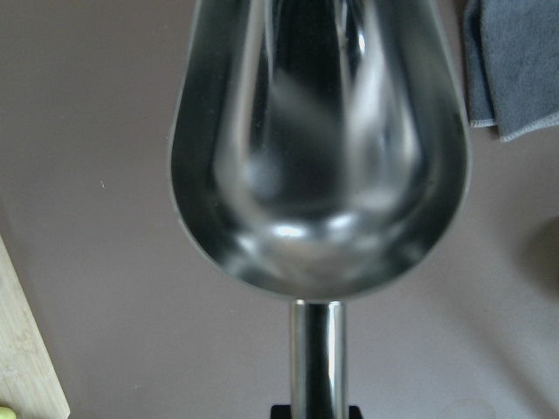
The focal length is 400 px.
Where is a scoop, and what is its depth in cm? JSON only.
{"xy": [319, 153], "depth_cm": 13.3}
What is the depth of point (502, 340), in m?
0.40
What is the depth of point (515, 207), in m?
0.36
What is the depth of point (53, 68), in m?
0.30
